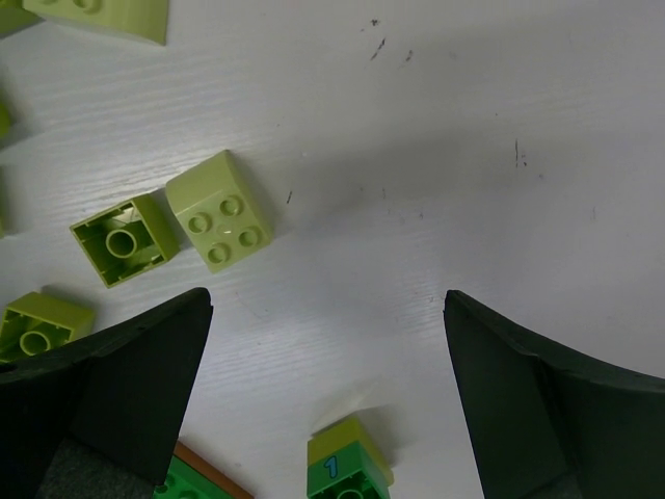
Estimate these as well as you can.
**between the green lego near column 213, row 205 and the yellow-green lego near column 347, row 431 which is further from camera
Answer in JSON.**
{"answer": "yellow-green lego"}

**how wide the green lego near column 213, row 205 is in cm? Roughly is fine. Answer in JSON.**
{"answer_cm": 3}

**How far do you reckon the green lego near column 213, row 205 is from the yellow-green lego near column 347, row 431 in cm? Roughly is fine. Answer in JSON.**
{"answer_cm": 14}

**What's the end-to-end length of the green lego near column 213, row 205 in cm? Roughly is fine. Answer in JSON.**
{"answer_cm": 5}

